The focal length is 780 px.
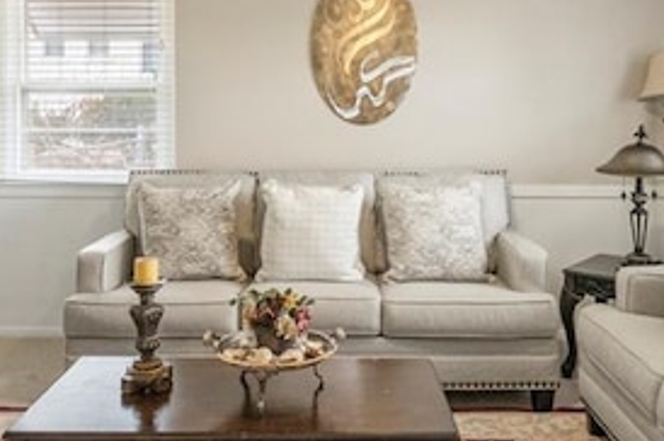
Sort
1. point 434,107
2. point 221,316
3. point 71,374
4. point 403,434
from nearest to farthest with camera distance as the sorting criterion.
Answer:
1. point 403,434
2. point 71,374
3. point 221,316
4. point 434,107

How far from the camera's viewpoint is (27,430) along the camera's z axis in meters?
2.20

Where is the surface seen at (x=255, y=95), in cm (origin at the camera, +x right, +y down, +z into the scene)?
(-44, -74, 446)

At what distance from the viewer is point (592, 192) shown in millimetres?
4493

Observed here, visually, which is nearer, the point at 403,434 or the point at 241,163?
the point at 403,434

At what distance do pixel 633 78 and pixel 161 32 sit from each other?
276cm

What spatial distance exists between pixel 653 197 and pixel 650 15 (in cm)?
105

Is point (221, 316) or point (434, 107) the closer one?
point (221, 316)

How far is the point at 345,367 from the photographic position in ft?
9.04

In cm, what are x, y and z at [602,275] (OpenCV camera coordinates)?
(130, 24, 380)

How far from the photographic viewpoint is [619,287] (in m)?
3.25

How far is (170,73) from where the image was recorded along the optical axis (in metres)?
4.45

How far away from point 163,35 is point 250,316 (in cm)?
248

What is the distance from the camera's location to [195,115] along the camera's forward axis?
449 cm

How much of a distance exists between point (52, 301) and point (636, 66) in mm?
3653

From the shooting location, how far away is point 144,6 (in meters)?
4.42

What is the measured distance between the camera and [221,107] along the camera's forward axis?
4.47m

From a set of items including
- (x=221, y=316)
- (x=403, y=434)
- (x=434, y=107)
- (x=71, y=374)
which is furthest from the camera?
(x=434, y=107)

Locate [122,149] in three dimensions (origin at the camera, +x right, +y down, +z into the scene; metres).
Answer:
(-1.23, -0.43, 4.56)

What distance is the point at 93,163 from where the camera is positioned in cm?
457

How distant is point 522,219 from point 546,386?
124 cm

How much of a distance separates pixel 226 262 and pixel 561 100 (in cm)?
212
